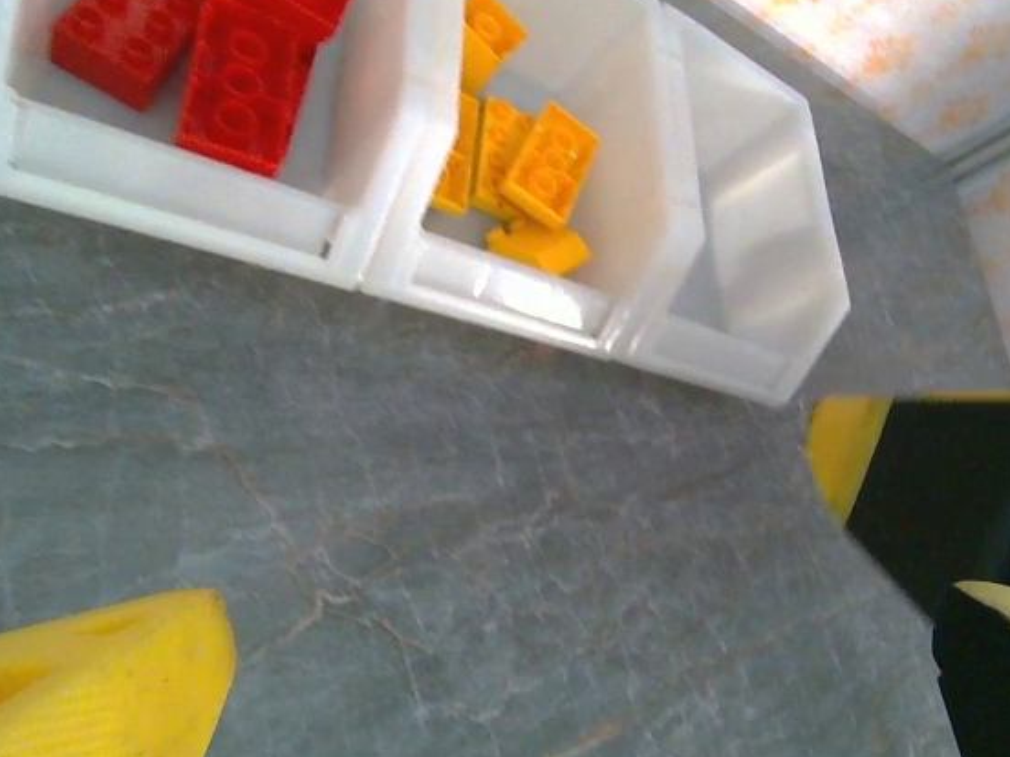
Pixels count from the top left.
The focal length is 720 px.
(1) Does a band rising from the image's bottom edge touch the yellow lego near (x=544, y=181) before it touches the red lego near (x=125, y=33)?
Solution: yes
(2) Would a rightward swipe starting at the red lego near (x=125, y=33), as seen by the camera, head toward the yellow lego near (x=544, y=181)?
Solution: yes
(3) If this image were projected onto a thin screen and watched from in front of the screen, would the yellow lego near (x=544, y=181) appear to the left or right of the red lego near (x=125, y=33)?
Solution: right
